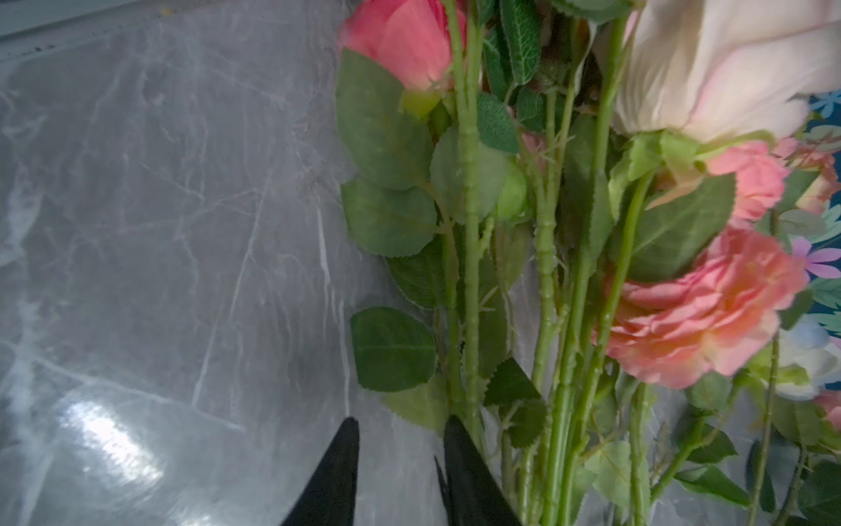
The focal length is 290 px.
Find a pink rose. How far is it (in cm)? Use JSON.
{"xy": [690, 325], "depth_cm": 11.8}
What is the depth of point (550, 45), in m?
0.12
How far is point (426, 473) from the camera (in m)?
0.14
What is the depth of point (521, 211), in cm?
13.2
